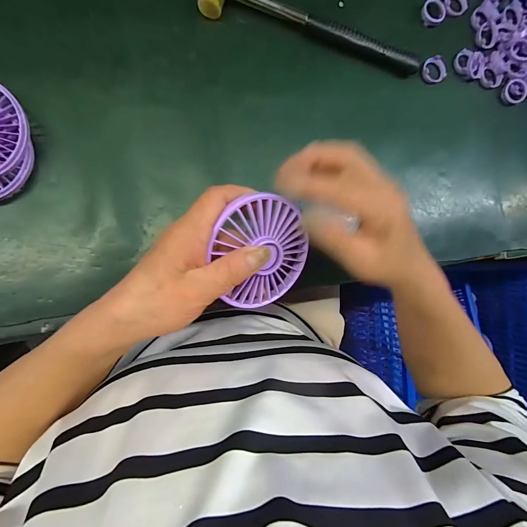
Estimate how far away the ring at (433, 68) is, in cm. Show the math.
Edge pixels: (433, 56), (433, 84)
Physical size ~ 3.3 cm
Size in pixels = 84 - 56 = 28 px
Focal length ~ 310 px
Depth = focal length * physical size / size in pixels = 310 * 3.3 / 28 = 36.5 cm
